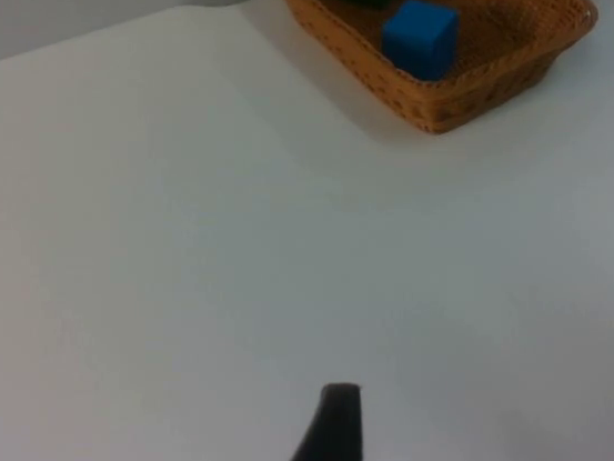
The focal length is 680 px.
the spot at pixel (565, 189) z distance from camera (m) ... 0.53
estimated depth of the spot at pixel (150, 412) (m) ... 0.43
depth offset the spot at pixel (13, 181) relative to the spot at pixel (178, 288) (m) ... 0.09
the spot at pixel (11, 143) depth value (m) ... 0.61
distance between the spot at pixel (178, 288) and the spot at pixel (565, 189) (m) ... 0.31
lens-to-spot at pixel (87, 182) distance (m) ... 0.57
